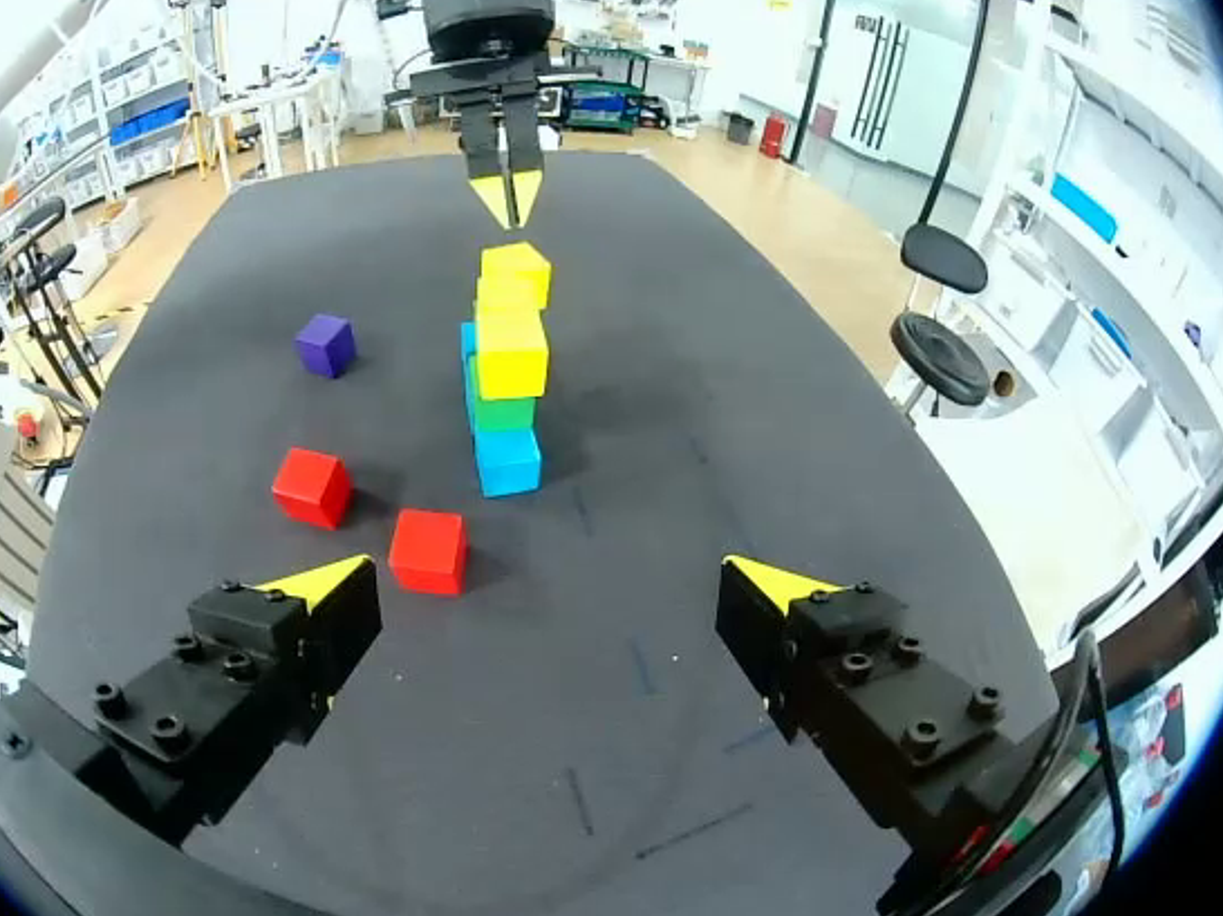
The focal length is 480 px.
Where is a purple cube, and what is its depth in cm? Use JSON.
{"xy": [323, 346], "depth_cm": 28.2}
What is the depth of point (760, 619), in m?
0.081
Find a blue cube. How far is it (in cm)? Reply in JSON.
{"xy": [509, 458], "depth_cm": 23.9}
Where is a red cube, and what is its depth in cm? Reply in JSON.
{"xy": [428, 543], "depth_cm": 19.8}
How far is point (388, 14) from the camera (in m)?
0.210
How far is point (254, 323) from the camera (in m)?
0.337
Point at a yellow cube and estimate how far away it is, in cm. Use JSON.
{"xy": [514, 357], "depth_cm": 20.6}
